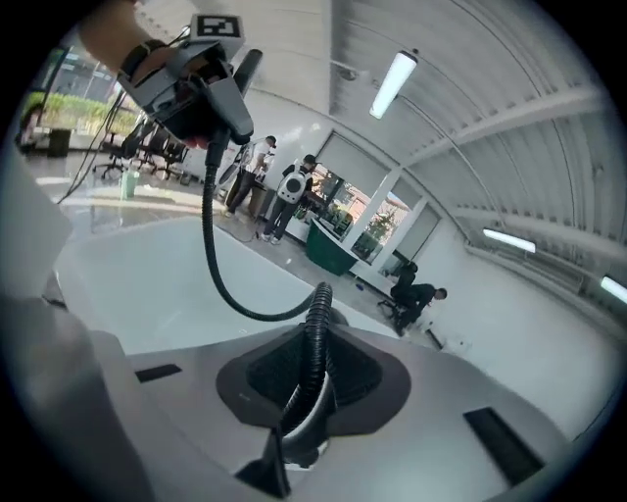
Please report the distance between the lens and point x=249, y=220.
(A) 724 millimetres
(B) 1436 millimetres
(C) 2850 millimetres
C
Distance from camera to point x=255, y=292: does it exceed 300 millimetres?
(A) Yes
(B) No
A
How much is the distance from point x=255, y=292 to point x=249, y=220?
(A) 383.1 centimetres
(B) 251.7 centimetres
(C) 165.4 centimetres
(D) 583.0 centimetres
B
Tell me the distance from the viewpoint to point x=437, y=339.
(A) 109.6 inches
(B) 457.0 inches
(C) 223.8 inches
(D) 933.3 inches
A
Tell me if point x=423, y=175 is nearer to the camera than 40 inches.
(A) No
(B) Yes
A
